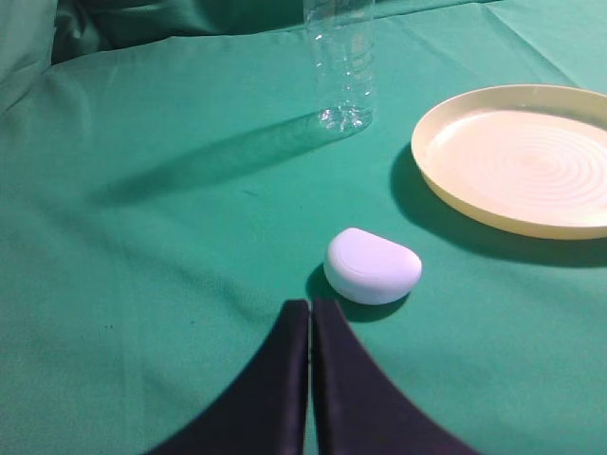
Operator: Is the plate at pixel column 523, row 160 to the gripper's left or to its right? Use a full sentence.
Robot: Aligning the TCP with the plate at pixel column 523, row 160 requires a shift to the right.
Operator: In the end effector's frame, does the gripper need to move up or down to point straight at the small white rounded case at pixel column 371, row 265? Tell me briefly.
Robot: Move down.
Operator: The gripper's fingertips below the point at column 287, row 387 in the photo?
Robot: No.
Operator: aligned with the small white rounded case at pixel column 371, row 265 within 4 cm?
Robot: no
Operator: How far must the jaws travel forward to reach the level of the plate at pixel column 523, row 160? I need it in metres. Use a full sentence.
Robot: The forward distance from the fingertips along the gripper's pointing direction to the plate at pixel column 523, row 160 is 0.251 m.
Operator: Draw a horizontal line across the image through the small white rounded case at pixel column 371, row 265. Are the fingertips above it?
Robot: No.
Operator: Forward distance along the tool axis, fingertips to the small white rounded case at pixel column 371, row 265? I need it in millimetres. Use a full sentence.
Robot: The axial distance from the jaws to the small white rounded case at pixel column 371, row 265 is 141 mm.
